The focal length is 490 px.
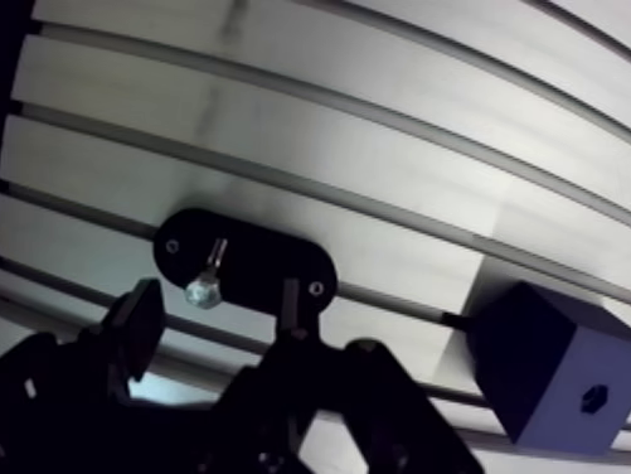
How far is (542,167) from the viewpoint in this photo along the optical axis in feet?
0.86

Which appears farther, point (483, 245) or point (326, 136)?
point (483, 245)

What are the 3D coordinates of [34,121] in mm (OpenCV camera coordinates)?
(-165, -69, 245)

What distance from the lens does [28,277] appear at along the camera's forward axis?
268 mm

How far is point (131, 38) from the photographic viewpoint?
0.790 ft

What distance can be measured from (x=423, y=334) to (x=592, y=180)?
144 mm

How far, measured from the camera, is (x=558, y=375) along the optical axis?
0.22 m

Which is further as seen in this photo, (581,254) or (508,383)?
(581,254)

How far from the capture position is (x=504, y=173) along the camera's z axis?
0.857 ft

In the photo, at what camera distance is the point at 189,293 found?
0.22 metres

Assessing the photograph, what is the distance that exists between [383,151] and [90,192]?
0.550 feet

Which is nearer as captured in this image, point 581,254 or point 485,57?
point 485,57

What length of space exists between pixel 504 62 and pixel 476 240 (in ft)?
0.35

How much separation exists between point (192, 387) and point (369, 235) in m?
0.14

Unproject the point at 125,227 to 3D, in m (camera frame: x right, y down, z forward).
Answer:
(-0.111, -0.006, 0.268)

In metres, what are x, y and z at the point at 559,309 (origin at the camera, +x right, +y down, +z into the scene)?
(0.129, 0.038, 0.230)

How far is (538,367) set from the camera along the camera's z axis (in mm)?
230

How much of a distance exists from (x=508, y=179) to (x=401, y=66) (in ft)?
0.29

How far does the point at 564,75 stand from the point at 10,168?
33.8 centimetres

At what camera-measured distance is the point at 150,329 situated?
0.16 m

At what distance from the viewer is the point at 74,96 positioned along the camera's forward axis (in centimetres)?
24.2
